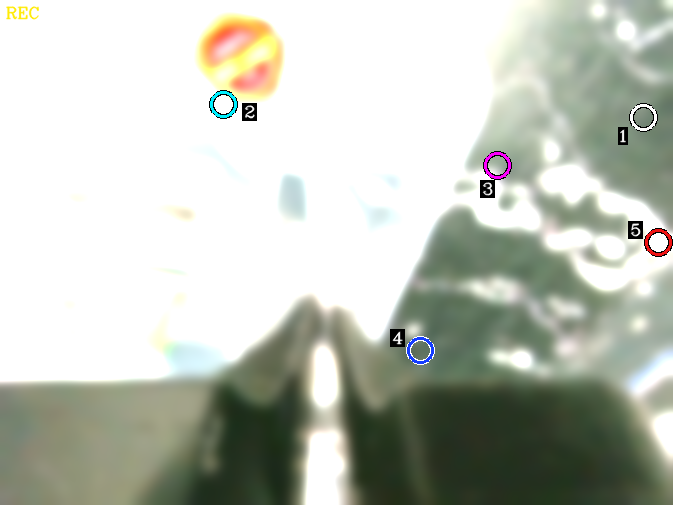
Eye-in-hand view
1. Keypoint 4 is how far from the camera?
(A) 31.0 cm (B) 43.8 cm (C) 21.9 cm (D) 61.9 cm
C
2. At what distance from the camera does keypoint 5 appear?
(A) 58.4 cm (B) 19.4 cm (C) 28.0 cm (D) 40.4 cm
B
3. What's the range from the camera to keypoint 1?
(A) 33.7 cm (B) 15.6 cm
B
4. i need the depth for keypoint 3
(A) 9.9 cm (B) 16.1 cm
B
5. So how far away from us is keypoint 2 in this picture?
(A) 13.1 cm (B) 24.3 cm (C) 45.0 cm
A
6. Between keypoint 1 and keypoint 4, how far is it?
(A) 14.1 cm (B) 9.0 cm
A
